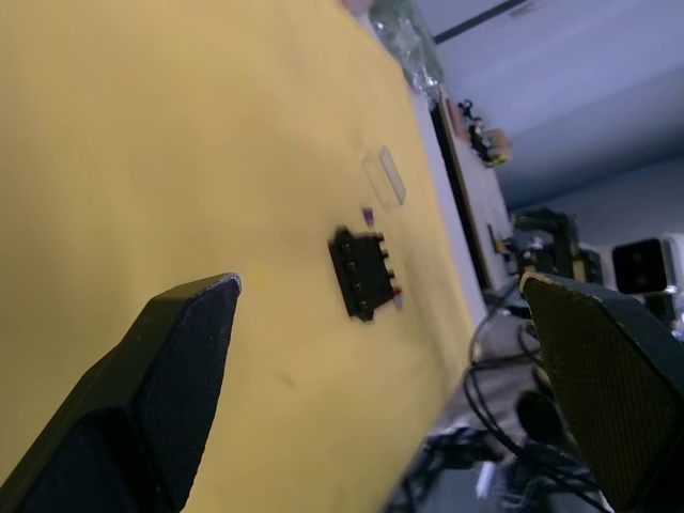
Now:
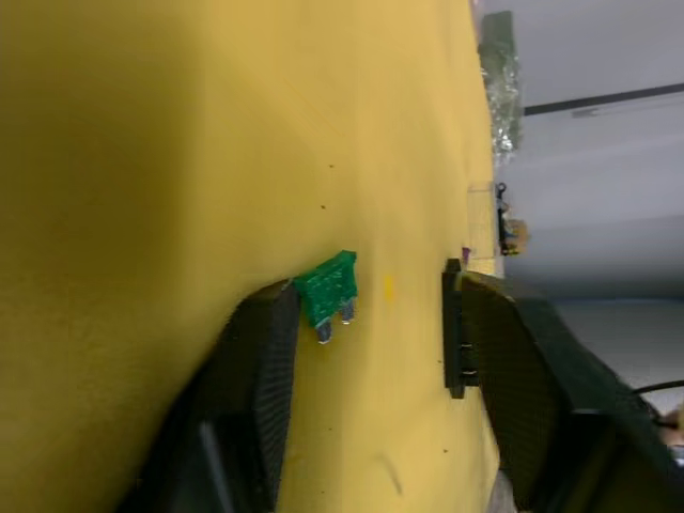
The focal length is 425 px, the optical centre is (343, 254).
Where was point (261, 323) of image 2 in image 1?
on the gripper
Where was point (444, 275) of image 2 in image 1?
[330, 244]
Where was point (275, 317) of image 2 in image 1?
on the gripper
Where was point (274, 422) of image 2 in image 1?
on the gripper
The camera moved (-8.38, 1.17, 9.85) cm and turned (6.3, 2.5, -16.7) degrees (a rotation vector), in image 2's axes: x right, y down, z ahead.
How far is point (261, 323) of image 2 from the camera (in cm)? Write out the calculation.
In image 1: it moves with the camera, so can't triangulate
Estimated depth: about 6.8 cm
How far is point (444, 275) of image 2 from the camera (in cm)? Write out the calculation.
In image 1: (330, 244)
Lens distortion: small
With the camera's turn undone = (330, 244) rotated by (-6.3, -2.5, 16.7) degrees = (308, 284)
Shift in x = 308 - 444 = -136 px
Pixels from centre = 308 - 343 = -35 px
Depth = (focal length * move right - pixels from centre * move ahead) / shift = (425 * (-8.38) - (-35) * 9.85) / (-136) = (-3561.5 - (-344.75)) / (-136) = -3216.75 / (-136) = 23.7 cm
